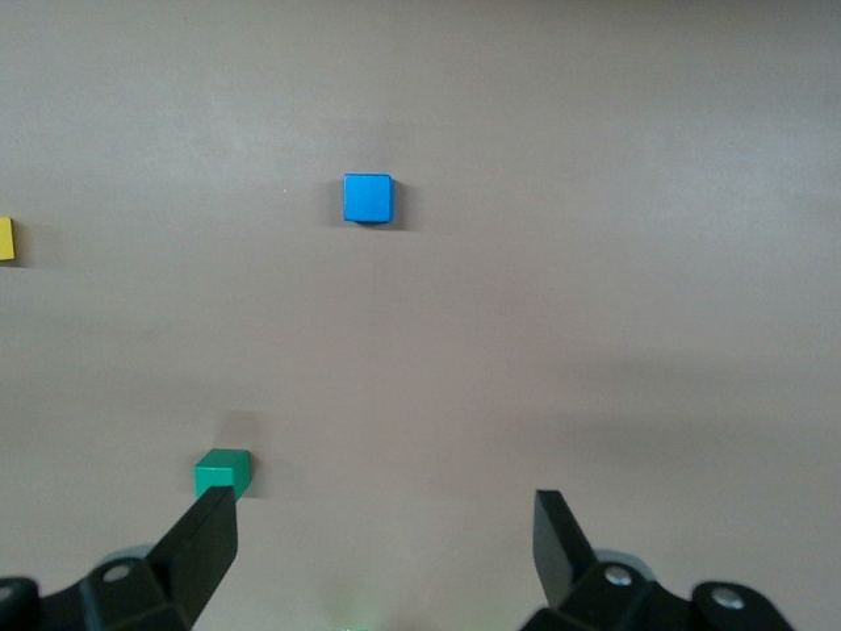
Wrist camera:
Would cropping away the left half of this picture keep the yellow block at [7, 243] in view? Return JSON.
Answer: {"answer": "no"}
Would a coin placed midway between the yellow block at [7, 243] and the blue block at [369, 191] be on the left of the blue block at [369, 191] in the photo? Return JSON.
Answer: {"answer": "yes"}
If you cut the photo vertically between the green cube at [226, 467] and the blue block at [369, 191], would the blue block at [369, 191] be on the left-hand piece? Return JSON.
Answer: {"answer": "no"}
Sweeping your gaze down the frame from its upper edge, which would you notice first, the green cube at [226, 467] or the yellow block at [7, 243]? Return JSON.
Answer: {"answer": "the yellow block"}
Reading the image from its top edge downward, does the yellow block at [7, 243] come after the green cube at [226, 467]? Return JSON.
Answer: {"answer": "no"}
